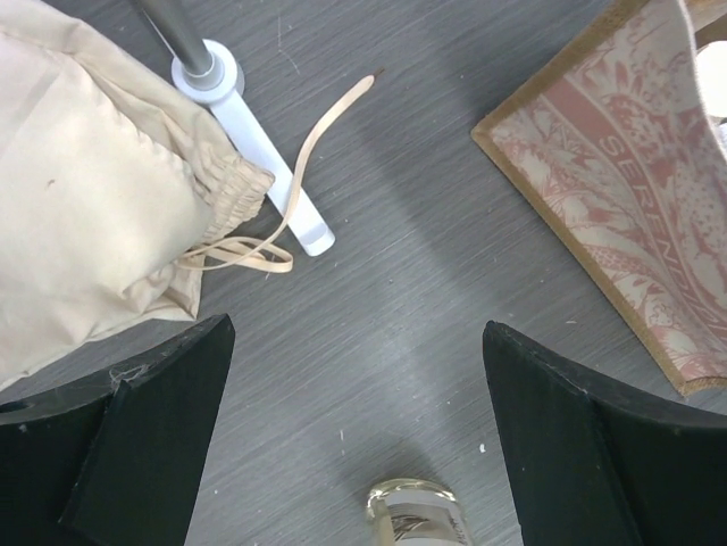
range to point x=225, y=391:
42 cm.
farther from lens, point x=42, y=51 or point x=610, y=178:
Point x=610, y=178.
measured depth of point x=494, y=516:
44 cm.
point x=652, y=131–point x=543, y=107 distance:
10 cm.
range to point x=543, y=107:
34 cm.
